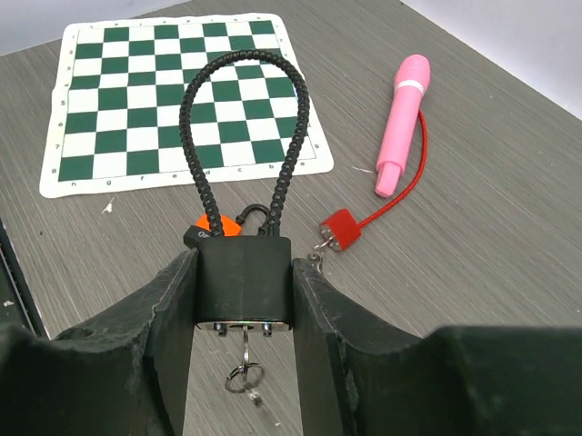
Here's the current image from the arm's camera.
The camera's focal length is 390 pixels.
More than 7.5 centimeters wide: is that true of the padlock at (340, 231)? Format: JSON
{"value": false}
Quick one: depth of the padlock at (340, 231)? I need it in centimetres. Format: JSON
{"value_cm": 39.3}
